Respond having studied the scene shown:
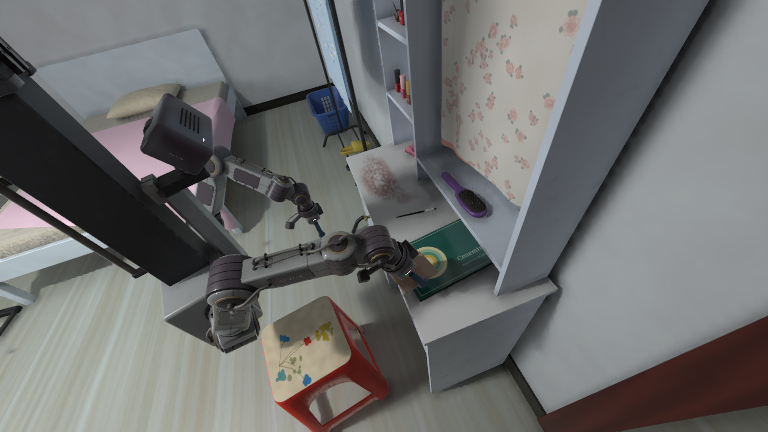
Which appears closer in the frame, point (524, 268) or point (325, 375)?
point (524, 268)

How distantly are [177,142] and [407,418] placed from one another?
1.286m

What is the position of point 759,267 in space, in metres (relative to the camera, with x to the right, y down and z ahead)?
(0.455, 0.062, 0.332)

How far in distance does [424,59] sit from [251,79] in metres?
3.168

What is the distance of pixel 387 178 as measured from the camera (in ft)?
3.490

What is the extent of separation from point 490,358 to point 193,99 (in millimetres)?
3357

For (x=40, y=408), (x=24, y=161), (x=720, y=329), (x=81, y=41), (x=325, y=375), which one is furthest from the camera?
(x=81, y=41)

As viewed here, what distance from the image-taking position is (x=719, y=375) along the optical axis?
400 mm

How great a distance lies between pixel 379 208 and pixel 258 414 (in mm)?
1126

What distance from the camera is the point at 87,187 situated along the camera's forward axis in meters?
0.506

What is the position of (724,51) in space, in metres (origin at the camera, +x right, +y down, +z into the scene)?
(0.373, -0.180, 0.300)

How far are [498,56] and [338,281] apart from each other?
4.669ft

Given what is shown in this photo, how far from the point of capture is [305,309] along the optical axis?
1026 millimetres

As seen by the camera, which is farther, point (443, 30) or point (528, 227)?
point (443, 30)

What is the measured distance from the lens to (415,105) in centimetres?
81.3

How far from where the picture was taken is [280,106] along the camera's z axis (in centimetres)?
346.3

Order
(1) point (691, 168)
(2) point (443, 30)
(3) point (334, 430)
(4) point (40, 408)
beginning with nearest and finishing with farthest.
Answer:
(1) point (691, 168) < (2) point (443, 30) < (3) point (334, 430) < (4) point (40, 408)

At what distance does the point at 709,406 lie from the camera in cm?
42.8

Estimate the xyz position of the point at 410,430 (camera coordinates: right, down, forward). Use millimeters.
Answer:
(110, 888, 1134)

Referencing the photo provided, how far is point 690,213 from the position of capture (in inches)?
14.98

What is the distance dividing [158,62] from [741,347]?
13.254 ft

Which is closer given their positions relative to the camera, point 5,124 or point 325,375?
point 5,124

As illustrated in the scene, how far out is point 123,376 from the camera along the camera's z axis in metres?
1.460
